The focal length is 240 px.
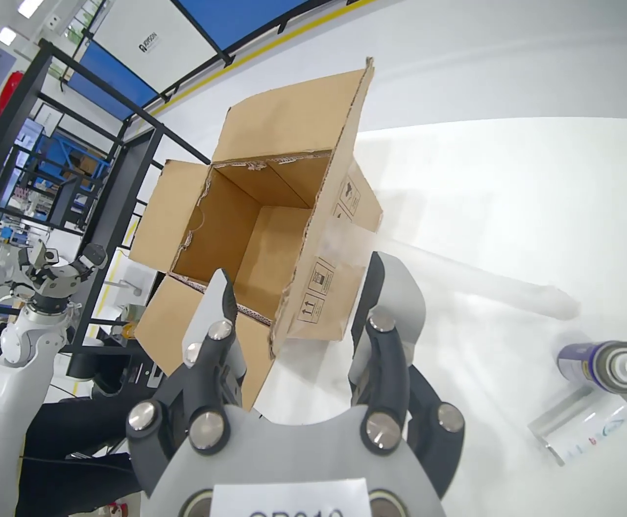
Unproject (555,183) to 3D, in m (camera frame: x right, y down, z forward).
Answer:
(0.341, -0.102, 0.293)

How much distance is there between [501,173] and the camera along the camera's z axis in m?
0.333

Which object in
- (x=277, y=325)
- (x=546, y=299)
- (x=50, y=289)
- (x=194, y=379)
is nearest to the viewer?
(x=194, y=379)

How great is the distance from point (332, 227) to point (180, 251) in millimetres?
318

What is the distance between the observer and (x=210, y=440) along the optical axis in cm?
5.4

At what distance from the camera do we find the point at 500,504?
23.6 cm

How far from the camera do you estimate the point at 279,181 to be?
0.428 metres

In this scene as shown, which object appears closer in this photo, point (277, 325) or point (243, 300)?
point (277, 325)

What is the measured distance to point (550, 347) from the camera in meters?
0.255

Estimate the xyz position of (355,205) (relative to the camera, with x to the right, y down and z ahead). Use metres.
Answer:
(0.068, -0.069, 0.321)

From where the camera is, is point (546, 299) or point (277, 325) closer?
point (277, 325)

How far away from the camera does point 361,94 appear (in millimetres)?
177

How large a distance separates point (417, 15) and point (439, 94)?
0.741 meters

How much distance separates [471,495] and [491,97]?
54.57 inches

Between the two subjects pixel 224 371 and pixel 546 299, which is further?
pixel 546 299

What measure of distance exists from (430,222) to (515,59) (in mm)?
1296

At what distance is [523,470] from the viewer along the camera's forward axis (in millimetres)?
235

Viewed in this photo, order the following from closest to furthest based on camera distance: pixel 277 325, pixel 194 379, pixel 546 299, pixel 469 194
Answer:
1. pixel 194 379
2. pixel 277 325
3. pixel 546 299
4. pixel 469 194

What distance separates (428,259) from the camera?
357 millimetres

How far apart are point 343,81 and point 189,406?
0.389 m

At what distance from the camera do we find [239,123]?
0.428 meters

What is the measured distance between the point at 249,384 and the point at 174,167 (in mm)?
453

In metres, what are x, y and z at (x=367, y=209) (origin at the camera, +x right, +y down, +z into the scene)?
(0.094, -0.071, 0.354)
